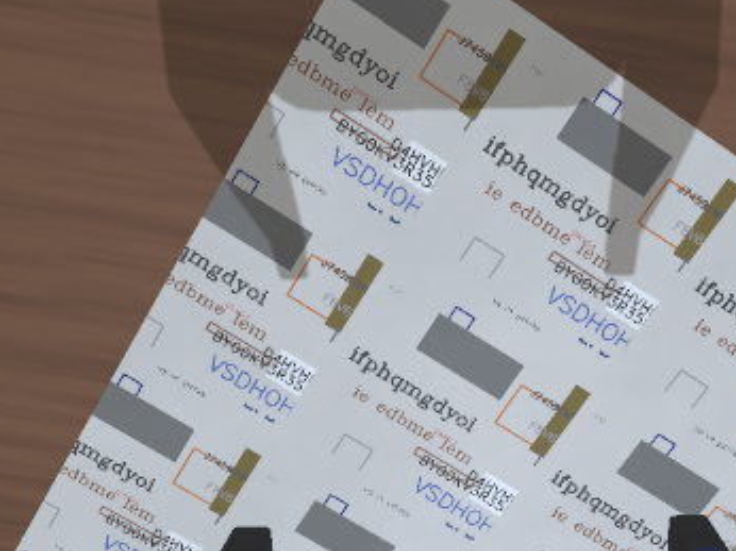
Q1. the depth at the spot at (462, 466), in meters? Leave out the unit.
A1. 0.24

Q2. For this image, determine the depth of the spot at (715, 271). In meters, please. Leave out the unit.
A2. 0.21

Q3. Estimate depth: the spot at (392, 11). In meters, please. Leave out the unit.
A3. 0.21

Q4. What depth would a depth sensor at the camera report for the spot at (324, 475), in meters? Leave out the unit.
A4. 0.25

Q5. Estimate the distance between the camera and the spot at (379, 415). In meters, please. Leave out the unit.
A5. 0.24

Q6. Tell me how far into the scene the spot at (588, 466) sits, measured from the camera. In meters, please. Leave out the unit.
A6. 0.23

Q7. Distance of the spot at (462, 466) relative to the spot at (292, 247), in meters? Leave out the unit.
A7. 0.09

